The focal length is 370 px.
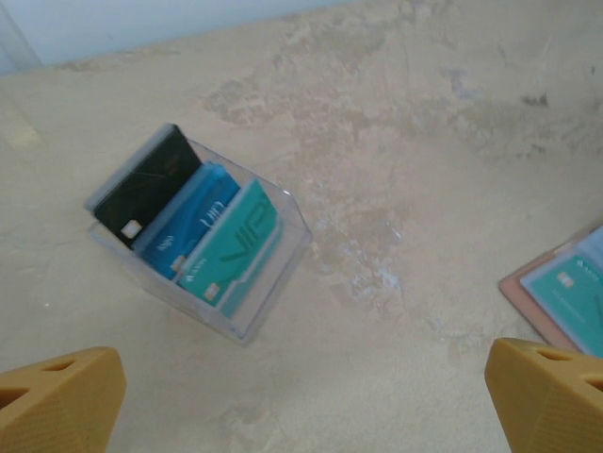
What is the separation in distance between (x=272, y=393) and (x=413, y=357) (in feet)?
0.329

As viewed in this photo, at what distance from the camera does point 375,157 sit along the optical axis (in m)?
0.358

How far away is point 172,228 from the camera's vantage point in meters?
0.247

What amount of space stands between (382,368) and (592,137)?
32.6 centimetres

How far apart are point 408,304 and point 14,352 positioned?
0.949 ft

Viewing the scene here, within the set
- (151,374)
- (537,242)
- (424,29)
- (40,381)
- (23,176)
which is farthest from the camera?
(424,29)

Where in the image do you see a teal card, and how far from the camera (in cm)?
(567, 288), 27.4 cm

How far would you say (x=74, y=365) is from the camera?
8.0 centimetres

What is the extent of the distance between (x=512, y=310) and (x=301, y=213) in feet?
0.595

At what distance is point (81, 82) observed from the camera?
42.7 cm

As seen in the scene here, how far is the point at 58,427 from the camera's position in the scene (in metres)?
0.071

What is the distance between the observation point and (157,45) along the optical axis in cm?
46.5

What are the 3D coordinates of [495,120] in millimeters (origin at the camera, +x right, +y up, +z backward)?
(208, 109, -384)

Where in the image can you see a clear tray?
(294, 231)

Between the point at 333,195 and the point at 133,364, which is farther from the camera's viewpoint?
the point at 333,195

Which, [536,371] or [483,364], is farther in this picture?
[483,364]

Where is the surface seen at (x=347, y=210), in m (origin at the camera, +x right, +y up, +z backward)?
(0.044, 0.012, -0.324)

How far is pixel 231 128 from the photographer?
0.382m

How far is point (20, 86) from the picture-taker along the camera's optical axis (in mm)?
425
